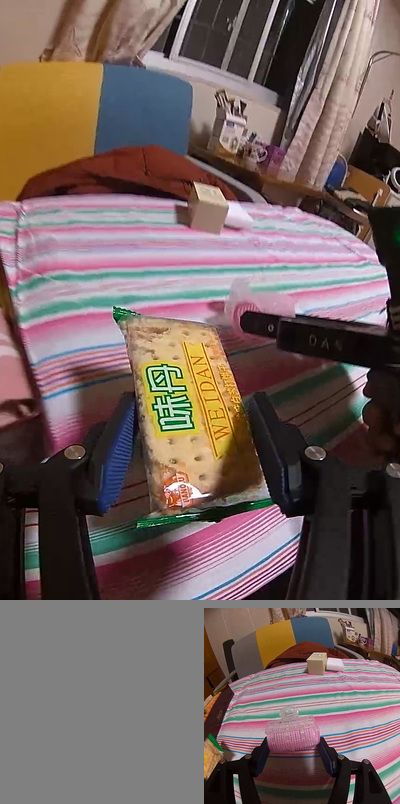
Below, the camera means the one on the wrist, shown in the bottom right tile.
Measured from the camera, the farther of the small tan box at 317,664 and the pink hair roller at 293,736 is the small tan box.
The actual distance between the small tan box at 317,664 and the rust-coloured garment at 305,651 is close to 179 mm.
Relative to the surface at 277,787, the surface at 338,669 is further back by 188 mm.
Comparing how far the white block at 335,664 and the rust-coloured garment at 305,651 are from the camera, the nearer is the white block.
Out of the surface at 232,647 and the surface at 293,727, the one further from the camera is the surface at 232,647.
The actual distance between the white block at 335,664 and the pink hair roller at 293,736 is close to 266 mm.
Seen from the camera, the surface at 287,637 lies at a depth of 693 mm.
